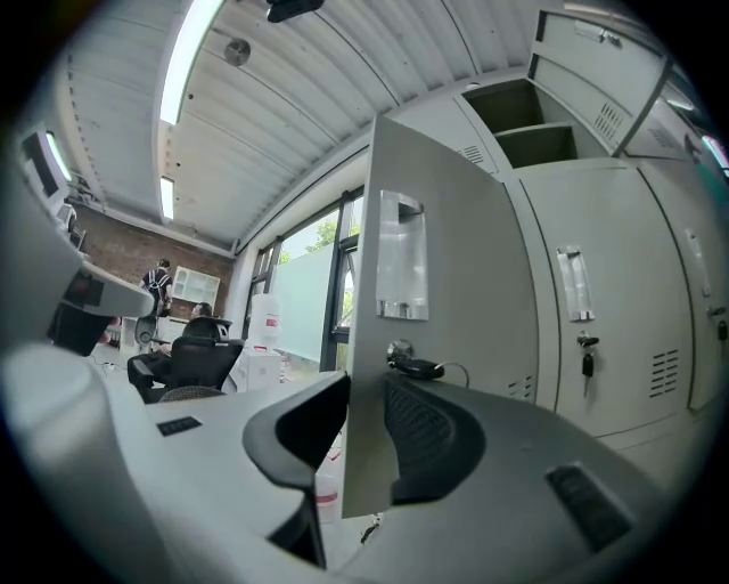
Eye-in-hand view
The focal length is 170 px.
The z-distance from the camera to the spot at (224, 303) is 139 inches.
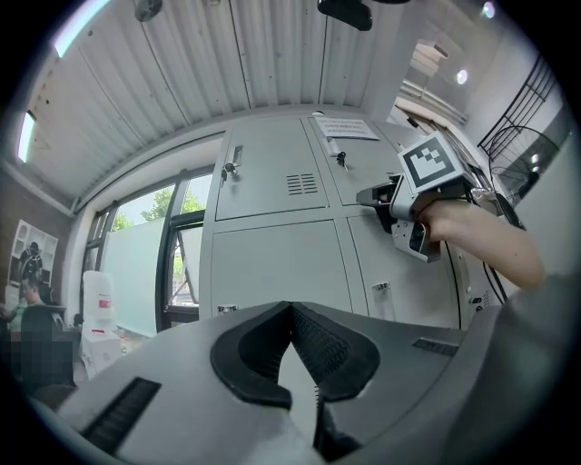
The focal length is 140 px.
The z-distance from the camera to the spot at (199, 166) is 53 inches.
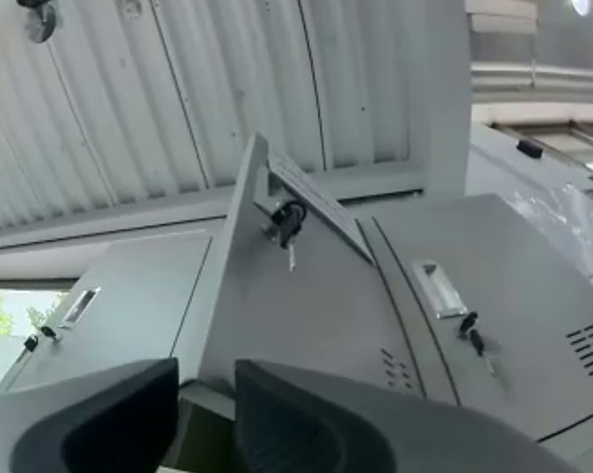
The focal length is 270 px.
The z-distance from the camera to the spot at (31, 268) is 61 inches.
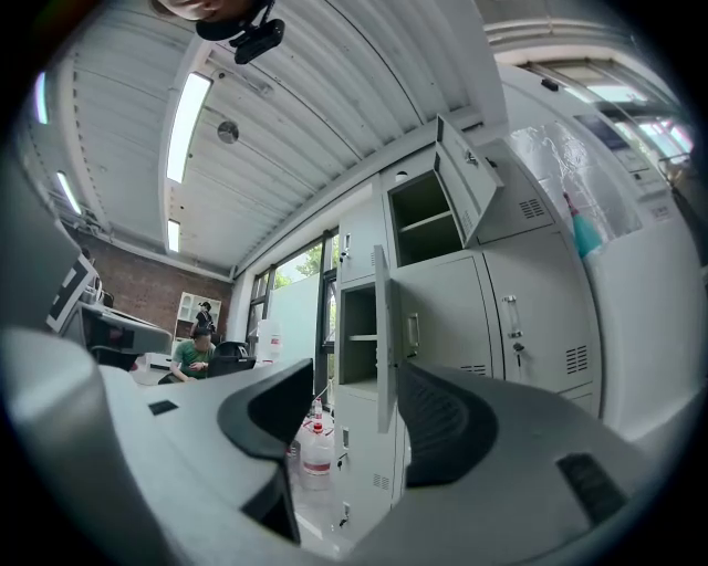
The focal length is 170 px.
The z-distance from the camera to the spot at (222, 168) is 58 inches.
